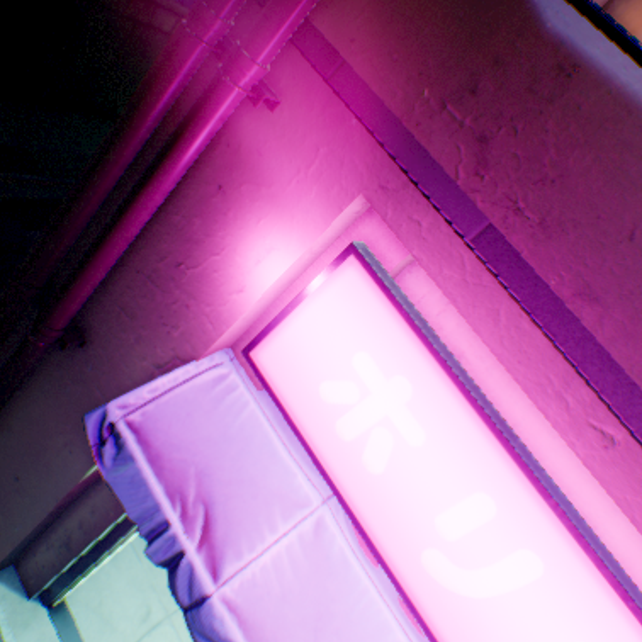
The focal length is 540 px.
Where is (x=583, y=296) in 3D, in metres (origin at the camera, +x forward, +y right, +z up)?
(2.56, 1.23, 0.13)

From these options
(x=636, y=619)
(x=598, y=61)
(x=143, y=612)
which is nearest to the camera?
(x=598, y=61)

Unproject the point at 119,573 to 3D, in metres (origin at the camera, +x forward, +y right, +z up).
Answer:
(6.55, -2.27, -2.78)

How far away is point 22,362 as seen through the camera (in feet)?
14.1

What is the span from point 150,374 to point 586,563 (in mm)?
2975

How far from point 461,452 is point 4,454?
4.30 meters

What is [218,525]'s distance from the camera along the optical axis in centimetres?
355

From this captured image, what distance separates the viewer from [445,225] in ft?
9.26

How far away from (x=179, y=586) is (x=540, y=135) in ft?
10.4

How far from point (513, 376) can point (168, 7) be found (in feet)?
74.7

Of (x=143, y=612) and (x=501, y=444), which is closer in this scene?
(x=501, y=444)

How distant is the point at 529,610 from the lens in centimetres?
302

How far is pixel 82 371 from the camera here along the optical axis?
450 cm

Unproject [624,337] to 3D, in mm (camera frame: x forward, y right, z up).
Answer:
(2501, 1383, -59)

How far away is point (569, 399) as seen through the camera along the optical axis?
2666mm

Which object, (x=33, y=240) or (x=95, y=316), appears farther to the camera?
(x=33, y=240)

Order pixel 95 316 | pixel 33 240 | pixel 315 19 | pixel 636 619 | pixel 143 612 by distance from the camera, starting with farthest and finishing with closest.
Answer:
1. pixel 33 240
2. pixel 143 612
3. pixel 95 316
4. pixel 315 19
5. pixel 636 619

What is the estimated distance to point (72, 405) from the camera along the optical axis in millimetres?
4626

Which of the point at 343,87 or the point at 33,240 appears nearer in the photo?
the point at 343,87

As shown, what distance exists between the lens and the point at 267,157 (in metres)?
3.32

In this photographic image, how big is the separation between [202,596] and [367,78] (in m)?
3.06

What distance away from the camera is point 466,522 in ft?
10.2

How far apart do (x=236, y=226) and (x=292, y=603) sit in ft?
7.61
